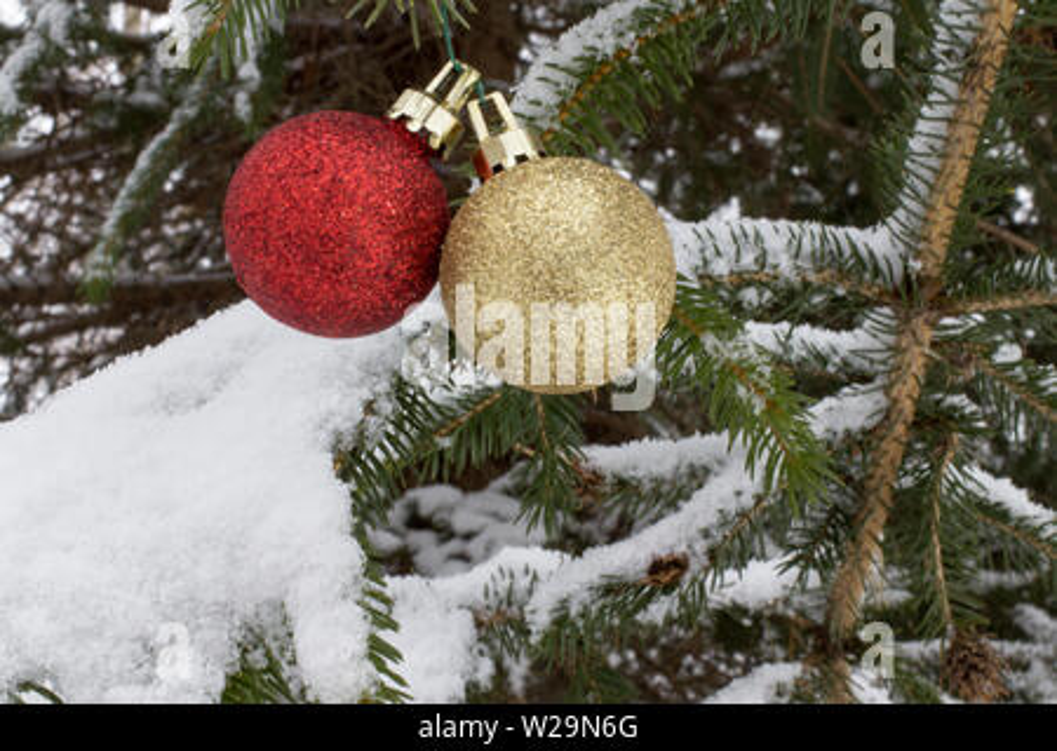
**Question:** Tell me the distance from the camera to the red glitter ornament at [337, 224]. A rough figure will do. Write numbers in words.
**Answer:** Twenty centimetres.

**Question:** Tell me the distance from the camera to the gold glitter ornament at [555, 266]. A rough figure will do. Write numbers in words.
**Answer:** Twenty centimetres.

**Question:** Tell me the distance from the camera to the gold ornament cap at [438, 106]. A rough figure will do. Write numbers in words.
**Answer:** Twenty-one centimetres.

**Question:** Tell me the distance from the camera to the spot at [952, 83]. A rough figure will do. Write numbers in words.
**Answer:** Twenty-six centimetres.

